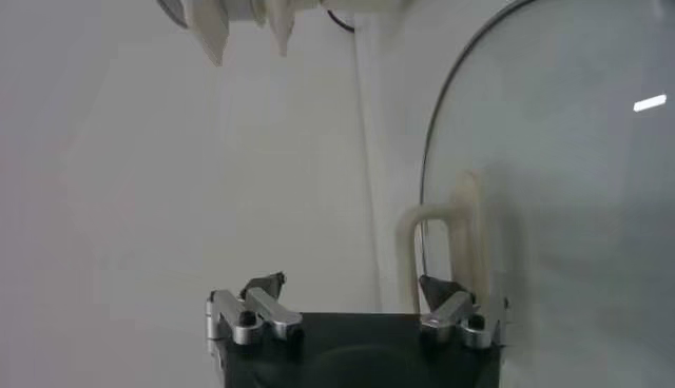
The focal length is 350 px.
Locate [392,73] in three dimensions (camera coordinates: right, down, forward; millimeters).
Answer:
(62, -142, 404)

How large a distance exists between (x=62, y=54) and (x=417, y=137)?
0.593m

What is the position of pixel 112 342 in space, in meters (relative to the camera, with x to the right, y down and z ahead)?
(-0.362, 0.233, 0.548)

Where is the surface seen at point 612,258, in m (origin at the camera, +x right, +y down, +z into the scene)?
(0.115, 0.027, 0.145)

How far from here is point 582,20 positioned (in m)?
0.147

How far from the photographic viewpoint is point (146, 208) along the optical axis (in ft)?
1.847

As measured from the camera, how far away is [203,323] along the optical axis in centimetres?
56.0

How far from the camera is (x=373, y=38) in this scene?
463 mm

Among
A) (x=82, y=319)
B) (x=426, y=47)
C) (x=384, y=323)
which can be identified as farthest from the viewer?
(x=82, y=319)

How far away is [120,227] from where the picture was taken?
0.558 meters

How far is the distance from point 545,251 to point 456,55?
0.495ft

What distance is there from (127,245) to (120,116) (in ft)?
0.692

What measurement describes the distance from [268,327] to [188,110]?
514 mm

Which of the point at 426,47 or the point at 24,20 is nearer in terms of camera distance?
the point at 426,47

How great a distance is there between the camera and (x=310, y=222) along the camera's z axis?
0.581 meters

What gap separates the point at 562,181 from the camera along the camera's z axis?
167mm

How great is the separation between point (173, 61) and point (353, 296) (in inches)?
19.52

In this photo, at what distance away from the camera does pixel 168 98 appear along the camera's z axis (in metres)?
0.574

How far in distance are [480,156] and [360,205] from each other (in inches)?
14.13

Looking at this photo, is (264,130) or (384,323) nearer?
(384,323)

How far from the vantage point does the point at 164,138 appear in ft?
1.873

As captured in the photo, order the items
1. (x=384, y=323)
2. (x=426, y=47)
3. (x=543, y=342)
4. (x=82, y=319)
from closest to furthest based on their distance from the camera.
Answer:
1. (x=384, y=323)
2. (x=543, y=342)
3. (x=426, y=47)
4. (x=82, y=319)

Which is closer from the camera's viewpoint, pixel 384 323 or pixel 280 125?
pixel 384 323
